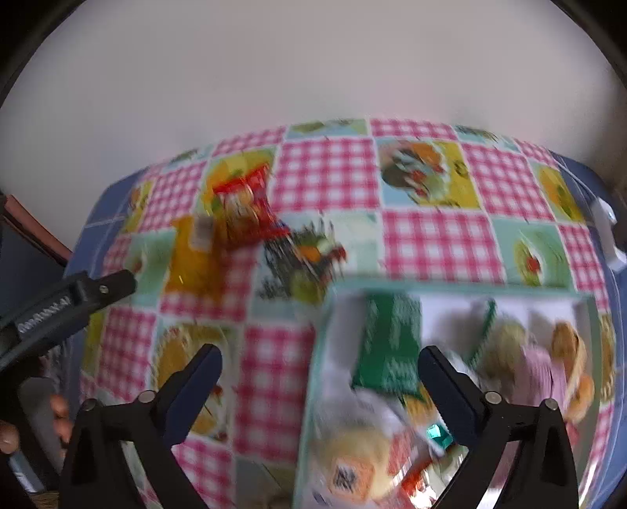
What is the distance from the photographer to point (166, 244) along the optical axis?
0.919ft

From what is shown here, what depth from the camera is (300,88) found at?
0.266 metres

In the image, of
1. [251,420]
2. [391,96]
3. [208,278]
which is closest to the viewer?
[251,420]

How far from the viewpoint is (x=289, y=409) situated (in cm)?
17.5

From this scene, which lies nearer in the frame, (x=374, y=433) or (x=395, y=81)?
(x=374, y=433)

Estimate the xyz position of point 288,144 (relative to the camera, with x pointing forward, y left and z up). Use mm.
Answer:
(298, 41, 183)

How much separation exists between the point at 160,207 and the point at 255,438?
34.9cm

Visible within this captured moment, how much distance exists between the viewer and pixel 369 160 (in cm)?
26.4

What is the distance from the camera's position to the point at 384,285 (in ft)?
0.586

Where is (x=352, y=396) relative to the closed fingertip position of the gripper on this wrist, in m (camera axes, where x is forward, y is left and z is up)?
(0.040, -0.026, -0.057)

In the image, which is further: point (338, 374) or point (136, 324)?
point (136, 324)

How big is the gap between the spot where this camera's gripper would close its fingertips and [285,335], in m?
0.080

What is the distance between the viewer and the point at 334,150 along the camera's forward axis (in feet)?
0.917

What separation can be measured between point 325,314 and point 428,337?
0.086m

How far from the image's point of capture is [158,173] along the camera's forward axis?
0.352 m

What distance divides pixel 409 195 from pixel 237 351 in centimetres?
23.4

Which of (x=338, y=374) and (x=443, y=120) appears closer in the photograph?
(x=338, y=374)

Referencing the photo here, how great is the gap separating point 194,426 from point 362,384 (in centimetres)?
17.0

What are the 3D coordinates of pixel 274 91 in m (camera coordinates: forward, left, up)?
(0.271, 0.063, 0.267)

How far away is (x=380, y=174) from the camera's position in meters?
0.254

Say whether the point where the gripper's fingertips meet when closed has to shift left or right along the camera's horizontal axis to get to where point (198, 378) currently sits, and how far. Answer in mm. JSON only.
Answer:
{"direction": "left", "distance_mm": 48}

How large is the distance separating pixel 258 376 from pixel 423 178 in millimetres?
266

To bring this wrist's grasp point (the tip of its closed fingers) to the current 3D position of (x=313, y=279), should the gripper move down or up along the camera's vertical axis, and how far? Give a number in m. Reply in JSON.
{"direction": "up", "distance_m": 0.033}

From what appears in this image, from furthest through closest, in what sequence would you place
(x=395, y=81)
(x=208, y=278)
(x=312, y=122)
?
1. (x=312, y=122)
2. (x=395, y=81)
3. (x=208, y=278)

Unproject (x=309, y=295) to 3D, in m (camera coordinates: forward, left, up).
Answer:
(0.214, 0.007, -0.018)

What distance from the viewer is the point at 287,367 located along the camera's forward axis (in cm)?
19.1

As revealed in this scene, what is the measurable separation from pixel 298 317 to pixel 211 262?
0.330 ft
